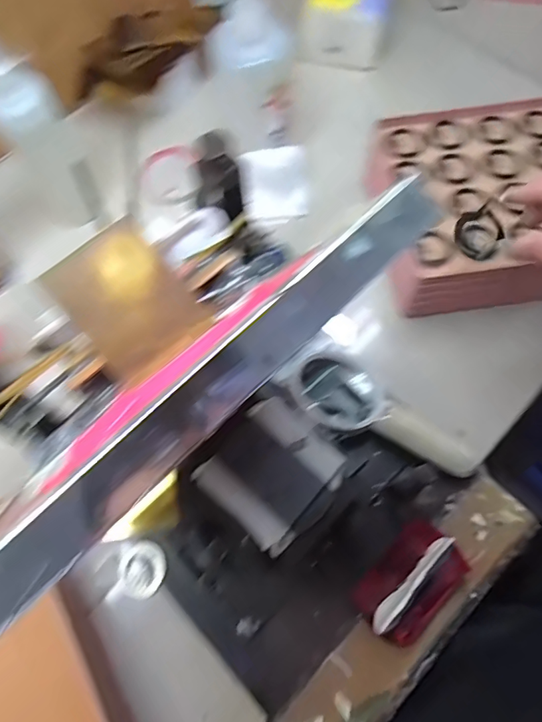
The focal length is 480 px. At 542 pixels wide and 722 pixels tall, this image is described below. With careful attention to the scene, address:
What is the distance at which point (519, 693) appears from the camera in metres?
0.35

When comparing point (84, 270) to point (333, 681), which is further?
point (333, 681)

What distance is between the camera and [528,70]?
1.936ft

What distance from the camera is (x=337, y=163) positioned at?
0.65m

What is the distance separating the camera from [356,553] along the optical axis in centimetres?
37.8

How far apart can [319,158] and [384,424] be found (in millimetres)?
418

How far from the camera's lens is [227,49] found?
1.391 ft

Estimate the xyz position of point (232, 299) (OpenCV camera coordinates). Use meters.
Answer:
(-0.025, -0.040, 0.308)

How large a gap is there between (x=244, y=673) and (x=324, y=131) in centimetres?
61.2

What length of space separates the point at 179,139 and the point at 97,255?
344mm

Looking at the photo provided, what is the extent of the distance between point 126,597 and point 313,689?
6.22 inches

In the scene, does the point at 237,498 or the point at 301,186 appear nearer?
the point at 237,498

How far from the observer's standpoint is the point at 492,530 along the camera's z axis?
38.4 cm

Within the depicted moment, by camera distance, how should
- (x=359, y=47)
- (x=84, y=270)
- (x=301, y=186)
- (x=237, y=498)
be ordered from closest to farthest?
(x=84, y=270)
(x=237, y=498)
(x=301, y=186)
(x=359, y=47)

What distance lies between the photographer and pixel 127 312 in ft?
0.94

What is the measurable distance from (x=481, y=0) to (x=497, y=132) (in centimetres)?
31.2

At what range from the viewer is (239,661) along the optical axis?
35.6 centimetres

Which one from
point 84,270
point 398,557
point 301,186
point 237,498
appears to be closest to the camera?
point 84,270

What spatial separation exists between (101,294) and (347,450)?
0.729 ft

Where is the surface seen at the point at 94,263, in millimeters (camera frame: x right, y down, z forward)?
(-103, -57, 279)

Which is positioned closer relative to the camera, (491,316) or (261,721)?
(261,721)

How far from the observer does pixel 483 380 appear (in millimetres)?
441

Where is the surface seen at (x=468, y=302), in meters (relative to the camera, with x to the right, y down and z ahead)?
(0.193, -0.057, 0.467)
